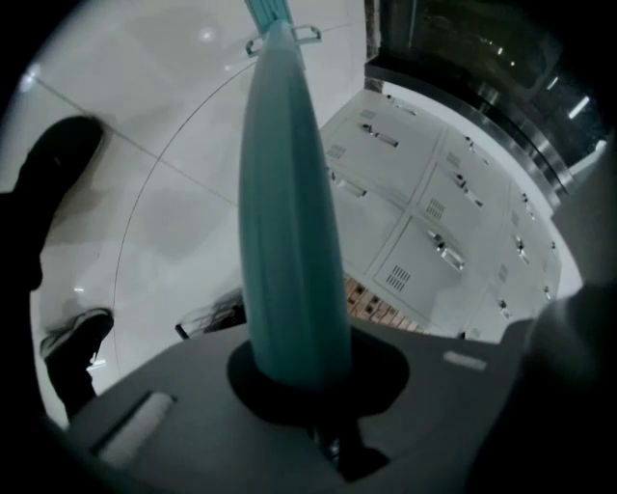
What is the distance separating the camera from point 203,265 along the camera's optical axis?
1.525 feet

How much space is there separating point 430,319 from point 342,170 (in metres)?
0.596

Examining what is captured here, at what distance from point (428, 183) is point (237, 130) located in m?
0.626

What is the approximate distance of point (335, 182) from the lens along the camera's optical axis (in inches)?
19.25

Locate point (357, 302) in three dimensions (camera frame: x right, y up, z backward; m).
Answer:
(0.276, -0.336, -0.789)

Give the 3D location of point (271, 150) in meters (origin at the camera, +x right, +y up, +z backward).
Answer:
(-0.020, 0.048, -0.065)

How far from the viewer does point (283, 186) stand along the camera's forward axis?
63 mm

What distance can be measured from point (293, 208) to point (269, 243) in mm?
18

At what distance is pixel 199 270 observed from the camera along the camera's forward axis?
1.489ft

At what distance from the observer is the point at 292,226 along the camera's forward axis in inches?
2.38

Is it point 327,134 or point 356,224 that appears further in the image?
point 327,134

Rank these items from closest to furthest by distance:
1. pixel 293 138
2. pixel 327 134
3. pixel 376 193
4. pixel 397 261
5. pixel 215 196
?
pixel 293 138, pixel 215 196, pixel 397 261, pixel 376 193, pixel 327 134

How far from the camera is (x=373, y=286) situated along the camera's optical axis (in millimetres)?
416

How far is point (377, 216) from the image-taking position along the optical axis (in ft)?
1.450

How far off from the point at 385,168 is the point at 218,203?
57.1cm

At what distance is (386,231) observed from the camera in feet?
1.410

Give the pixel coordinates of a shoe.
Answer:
(71,334)

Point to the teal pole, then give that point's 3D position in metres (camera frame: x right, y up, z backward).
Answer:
(290, 222), at (-0.008, 0.009, -0.061)

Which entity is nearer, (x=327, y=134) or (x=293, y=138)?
(x=293, y=138)
